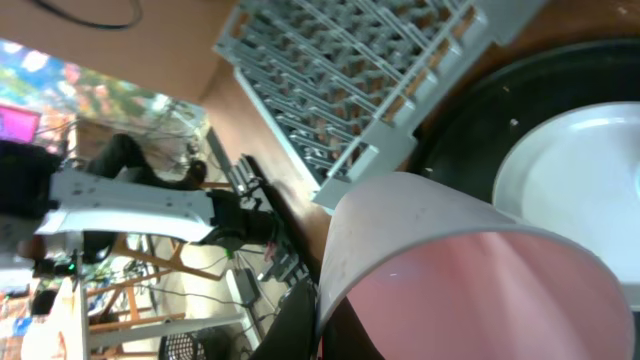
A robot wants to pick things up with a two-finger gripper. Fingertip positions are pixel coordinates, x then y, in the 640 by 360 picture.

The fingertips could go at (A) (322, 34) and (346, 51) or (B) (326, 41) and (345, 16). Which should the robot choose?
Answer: B

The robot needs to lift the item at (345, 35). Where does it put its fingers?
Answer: [[335, 49], [342, 12]]

